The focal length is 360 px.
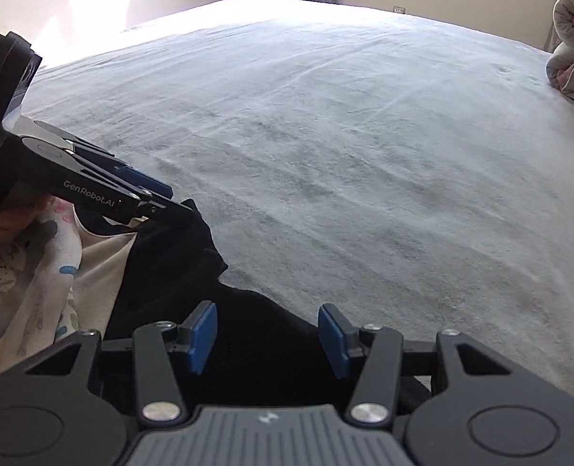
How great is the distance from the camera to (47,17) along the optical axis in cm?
123.9

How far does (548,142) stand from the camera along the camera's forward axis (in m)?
0.381

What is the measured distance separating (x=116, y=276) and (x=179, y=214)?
68 millimetres

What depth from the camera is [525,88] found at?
21.22 inches

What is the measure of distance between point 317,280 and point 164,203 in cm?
12.0

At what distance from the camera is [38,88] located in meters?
0.700

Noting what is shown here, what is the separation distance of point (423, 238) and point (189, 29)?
3.397ft

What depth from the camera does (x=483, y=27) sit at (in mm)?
1690

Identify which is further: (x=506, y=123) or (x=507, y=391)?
(x=506, y=123)

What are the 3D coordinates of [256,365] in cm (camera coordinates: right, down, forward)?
(-1.5, 6.7, 16.9)

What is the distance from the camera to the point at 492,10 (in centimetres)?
157.9

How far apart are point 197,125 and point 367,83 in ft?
0.913

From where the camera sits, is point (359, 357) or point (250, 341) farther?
point (250, 341)

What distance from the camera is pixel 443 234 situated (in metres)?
0.268

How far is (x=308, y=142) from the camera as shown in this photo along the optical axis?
14.92 inches

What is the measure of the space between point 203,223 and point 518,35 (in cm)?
230.4

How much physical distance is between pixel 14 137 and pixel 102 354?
0.565ft

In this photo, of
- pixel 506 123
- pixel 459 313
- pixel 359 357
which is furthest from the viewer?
pixel 506 123

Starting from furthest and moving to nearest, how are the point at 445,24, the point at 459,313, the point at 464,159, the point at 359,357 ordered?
the point at 445,24
the point at 464,159
the point at 459,313
the point at 359,357

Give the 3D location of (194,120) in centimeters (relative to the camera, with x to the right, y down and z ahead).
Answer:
(-12.2, -14.9, 44.1)

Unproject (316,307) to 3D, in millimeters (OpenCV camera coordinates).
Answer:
(19, 48, 223)

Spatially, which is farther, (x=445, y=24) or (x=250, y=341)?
(x=445, y=24)

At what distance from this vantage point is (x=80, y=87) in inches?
24.88
